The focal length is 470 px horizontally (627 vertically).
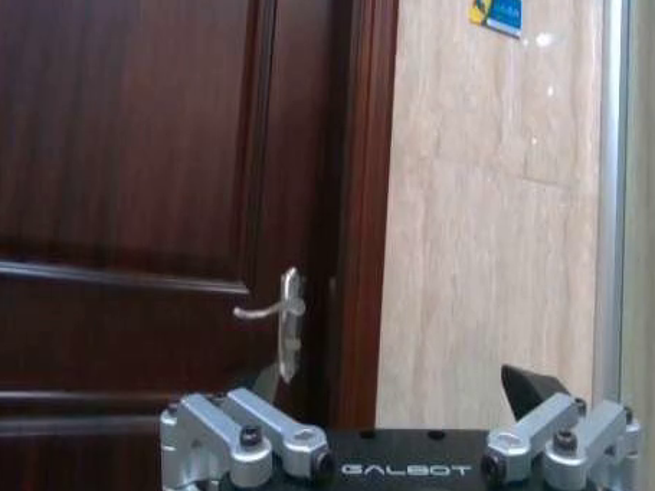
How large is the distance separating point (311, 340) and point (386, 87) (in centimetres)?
34.5

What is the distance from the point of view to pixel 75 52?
2.396ft

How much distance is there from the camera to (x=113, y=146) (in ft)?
2.440

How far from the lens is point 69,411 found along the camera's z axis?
71.8 cm

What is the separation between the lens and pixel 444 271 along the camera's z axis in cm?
80.2

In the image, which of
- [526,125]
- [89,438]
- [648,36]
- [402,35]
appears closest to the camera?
[89,438]

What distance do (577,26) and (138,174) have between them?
0.869 meters

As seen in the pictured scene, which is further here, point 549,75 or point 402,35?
point 549,75

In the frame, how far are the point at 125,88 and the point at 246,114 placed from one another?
186 mm

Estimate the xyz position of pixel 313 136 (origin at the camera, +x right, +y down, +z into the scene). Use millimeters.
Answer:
(-24, -149, 838)

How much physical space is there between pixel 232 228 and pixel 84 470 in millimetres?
341

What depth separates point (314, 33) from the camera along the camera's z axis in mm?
843

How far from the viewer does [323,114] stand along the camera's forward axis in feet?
2.771

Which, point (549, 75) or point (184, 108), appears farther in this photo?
point (549, 75)

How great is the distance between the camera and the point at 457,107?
81.9 centimetres

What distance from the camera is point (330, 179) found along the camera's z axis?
81.1cm

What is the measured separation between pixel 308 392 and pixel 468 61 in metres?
0.527

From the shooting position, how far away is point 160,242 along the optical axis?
0.762 meters

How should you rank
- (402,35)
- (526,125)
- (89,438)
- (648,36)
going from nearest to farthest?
(89,438), (402,35), (526,125), (648,36)

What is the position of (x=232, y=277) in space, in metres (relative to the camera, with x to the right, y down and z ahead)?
(-0.154, 0.037, 0.793)

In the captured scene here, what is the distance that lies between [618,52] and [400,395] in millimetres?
701

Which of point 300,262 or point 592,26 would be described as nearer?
point 300,262

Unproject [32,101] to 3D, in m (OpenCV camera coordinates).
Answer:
(-0.427, -0.159, 0.713)
